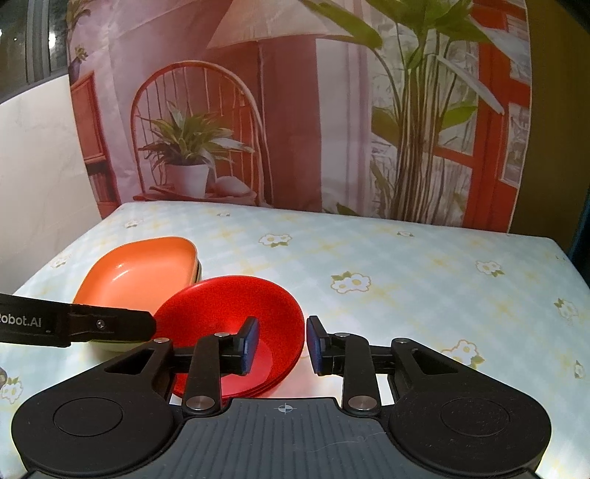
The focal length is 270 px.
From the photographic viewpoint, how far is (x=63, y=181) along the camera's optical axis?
82.2 centimetres

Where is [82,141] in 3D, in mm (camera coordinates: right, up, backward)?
(-688, 404, -700)

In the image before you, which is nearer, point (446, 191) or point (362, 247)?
point (362, 247)

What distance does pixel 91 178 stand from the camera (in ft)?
2.573

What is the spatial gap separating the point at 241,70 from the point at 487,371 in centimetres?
59.0

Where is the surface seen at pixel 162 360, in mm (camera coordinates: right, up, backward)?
(-37, -32, -75)

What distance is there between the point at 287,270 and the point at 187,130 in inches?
17.26

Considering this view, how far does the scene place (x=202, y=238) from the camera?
0.415 meters

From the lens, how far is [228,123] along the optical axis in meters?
0.513

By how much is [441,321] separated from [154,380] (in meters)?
0.264

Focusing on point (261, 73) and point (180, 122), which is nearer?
point (261, 73)

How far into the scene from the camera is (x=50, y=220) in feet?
2.699

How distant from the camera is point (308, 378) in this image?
0.204 m

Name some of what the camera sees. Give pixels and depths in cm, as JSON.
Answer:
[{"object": "counter", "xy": [424, 258], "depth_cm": 33.1}, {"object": "printed backdrop", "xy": [295, 129], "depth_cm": 47.4}]

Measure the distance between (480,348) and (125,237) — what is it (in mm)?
549

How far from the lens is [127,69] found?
500 millimetres

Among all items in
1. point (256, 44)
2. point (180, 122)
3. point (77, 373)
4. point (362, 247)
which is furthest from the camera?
point (180, 122)

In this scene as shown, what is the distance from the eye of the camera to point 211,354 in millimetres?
85
